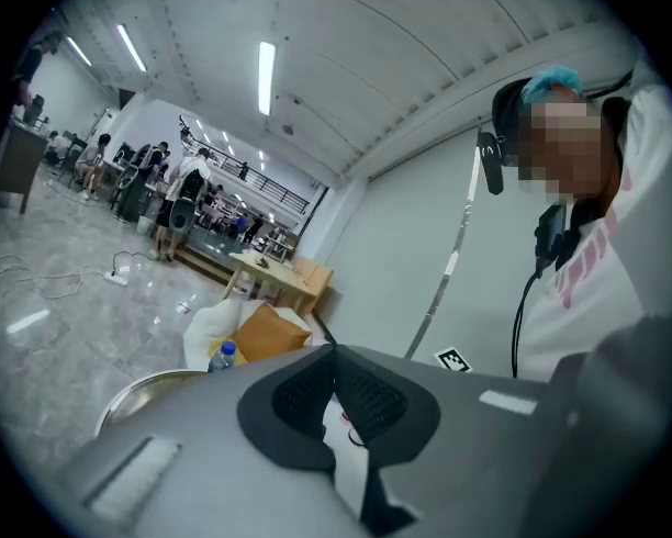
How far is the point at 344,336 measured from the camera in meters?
1.23

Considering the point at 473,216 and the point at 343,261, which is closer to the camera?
the point at 473,216

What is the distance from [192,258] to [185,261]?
0.17 m

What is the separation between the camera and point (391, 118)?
4.926ft

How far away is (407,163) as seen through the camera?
5.379 feet

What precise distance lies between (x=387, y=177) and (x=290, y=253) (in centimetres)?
257.2

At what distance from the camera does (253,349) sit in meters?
0.90

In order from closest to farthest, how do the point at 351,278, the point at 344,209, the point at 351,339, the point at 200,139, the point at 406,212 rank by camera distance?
the point at 351,339
the point at 406,212
the point at 351,278
the point at 344,209
the point at 200,139

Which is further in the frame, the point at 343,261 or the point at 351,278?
the point at 343,261

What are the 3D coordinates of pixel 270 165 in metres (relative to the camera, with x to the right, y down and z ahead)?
(-2.432, -3.890, 5.309)

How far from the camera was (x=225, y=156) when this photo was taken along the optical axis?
452.7 centimetres

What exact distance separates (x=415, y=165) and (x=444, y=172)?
535 millimetres

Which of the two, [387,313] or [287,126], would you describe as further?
[287,126]

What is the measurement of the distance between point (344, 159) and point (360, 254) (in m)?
2.14

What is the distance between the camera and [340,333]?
1294 millimetres

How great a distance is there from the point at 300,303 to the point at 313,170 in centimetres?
292.0

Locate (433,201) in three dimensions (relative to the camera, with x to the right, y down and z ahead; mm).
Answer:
(706, -489, 1050)

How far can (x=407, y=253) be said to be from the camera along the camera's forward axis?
1069 mm

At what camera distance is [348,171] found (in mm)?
2749

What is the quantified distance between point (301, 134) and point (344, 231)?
198.6 cm

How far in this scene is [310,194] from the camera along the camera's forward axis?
6211 millimetres

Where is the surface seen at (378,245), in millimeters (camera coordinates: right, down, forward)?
(375, -209, 1427)

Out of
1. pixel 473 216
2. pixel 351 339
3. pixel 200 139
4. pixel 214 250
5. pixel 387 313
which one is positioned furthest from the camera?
pixel 200 139
